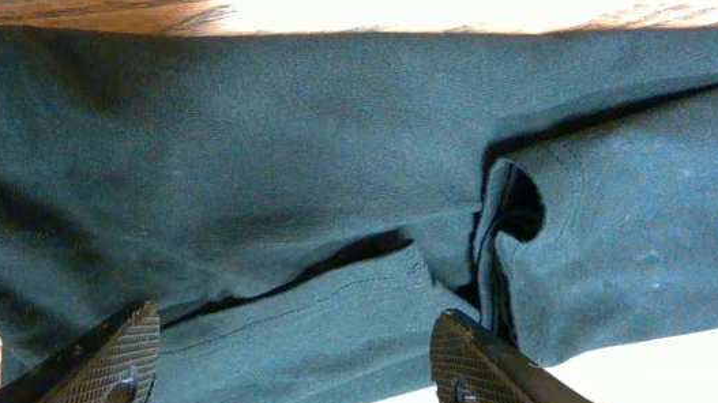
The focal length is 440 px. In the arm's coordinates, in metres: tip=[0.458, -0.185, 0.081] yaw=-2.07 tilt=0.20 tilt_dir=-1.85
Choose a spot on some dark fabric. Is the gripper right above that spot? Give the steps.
Dark fabric: at (235, 179)
Going straight down, the gripper lands at: (254, 166)
Gap right in the picture ≈ -0.007 m
Gap up in the picture ≈ -0.005 m
Picture right, in the arm's axes = (cos(yaw), sin(yaw)) = (cos(-2.07), sin(-2.07)) = (-0.479, -0.878)
Picture up, in the arm's axes = (-sin(yaw), cos(yaw)) = (0.878, -0.479)
Move = gap right × picture right + gap up × picture up = -0.007 × (-0.479, -0.878) + (-0.005) × (0.878, -0.479) = (-0.001, 0.009) m
New position = tip + move = (0.458, -0.185) + (-0.001, 0.009) = (0.457, -0.176) m
Distance to move = √((-0.001)² + 0.009²) = 0.009 m
Lined up (within 0.02 m)? 0.009 < 0.02, so yes
